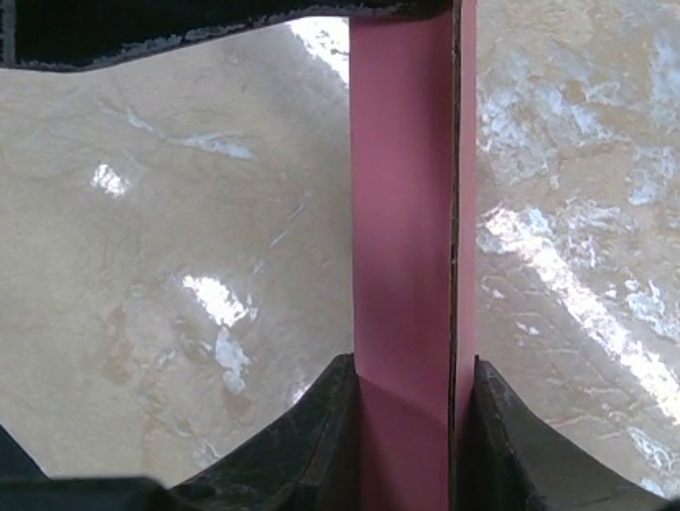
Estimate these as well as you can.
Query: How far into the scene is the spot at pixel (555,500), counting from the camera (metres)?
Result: 0.065 m.
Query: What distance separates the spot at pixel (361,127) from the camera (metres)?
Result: 0.134 m.
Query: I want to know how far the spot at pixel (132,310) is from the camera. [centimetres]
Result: 22.5 cm.
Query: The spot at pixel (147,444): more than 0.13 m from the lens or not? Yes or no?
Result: Yes.
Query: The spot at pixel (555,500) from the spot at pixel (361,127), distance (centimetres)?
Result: 8.8 cm.
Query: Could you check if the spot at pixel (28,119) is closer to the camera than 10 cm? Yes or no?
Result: No.
